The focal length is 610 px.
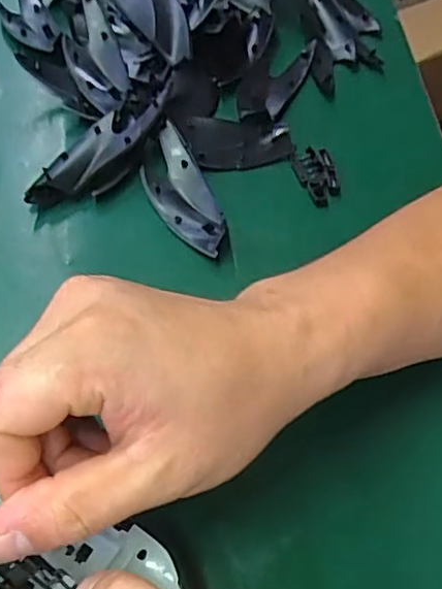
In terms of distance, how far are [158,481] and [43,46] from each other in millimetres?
331

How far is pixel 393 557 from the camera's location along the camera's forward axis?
0.910 ft

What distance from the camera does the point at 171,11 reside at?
0.45m

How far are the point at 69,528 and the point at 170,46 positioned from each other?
335 millimetres

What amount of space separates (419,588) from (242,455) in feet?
0.42

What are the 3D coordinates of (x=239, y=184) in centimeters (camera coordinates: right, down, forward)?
(1.0, -6.3, 41.0)

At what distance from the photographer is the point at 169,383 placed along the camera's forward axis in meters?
0.20

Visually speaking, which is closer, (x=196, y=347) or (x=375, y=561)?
(x=196, y=347)

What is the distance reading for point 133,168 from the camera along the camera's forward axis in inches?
15.72

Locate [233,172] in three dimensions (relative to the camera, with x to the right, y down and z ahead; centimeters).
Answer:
(0.7, -7.0, 41.3)

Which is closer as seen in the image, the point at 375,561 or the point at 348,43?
the point at 375,561

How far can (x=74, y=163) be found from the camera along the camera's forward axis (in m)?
0.39

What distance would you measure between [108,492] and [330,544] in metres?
0.14

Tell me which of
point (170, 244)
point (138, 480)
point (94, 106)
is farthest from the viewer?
point (94, 106)

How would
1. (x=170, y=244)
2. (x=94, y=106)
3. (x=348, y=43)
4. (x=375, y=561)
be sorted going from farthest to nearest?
(x=348, y=43) > (x=94, y=106) > (x=170, y=244) > (x=375, y=561)

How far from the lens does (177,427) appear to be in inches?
7.94

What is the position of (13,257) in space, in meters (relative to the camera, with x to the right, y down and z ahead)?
(-0.119, -0.018, 0.358)

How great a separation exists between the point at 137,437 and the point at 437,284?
5.95 inches

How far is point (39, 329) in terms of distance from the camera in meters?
0.21

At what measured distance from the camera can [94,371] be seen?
7.50 inches

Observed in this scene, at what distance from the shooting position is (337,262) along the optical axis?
28.0cm

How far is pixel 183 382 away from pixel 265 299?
0.07 meters

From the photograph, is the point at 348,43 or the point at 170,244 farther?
the point at 348,43
